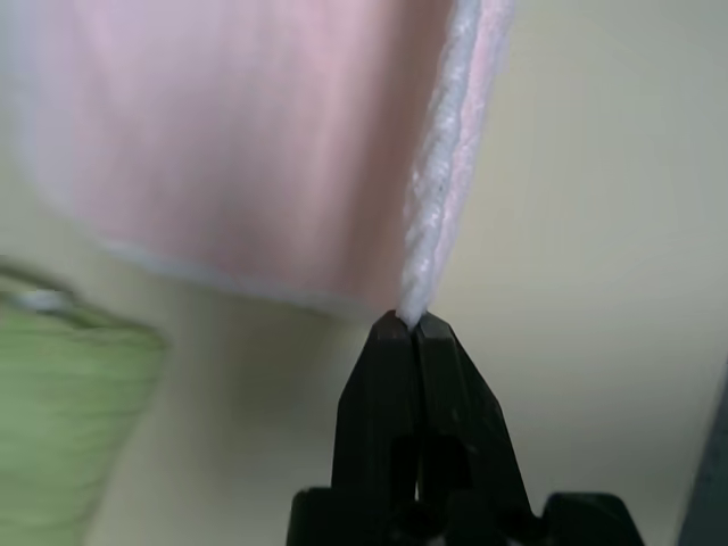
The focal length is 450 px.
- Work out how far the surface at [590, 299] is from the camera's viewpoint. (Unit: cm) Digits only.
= 19.6
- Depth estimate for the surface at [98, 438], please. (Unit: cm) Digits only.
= 17.4
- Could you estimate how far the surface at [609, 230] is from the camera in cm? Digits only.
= 19.2
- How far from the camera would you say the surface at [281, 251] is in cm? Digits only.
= 18.7
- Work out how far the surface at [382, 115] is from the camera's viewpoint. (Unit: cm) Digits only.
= 18.1
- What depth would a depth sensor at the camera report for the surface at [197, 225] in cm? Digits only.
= 18.5
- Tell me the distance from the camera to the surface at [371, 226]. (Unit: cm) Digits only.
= 18.7
